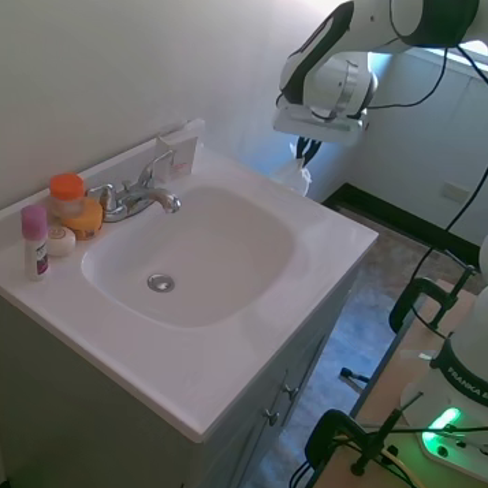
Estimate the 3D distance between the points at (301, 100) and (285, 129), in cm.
20.1
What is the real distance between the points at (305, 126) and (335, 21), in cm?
33.2
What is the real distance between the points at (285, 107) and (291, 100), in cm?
15.4
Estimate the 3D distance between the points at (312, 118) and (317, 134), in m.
0.043
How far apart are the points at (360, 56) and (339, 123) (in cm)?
19.1
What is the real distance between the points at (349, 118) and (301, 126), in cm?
10.3
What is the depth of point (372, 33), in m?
0.833
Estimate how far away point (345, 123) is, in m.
1.191
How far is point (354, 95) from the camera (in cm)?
101.1
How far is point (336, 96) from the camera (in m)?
1.011
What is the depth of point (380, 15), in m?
0.812
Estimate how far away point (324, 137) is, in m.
1.220
